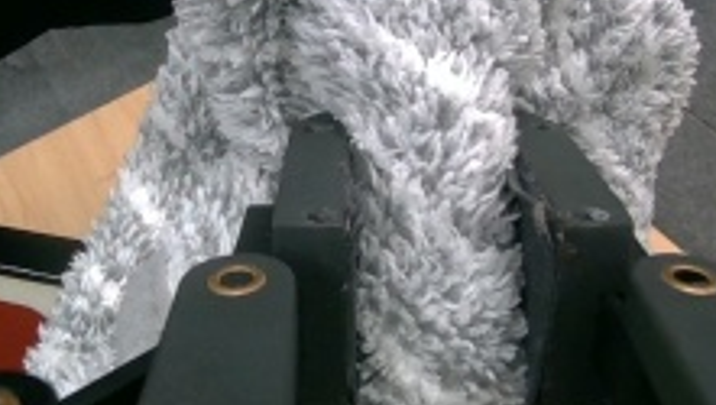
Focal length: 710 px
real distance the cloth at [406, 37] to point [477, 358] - 1.6 in
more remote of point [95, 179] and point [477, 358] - point [95, 179]
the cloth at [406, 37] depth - 3.5 in
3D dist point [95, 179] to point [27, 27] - 37.8 in
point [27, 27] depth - 51.9 in
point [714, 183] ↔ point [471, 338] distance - 52.2 in
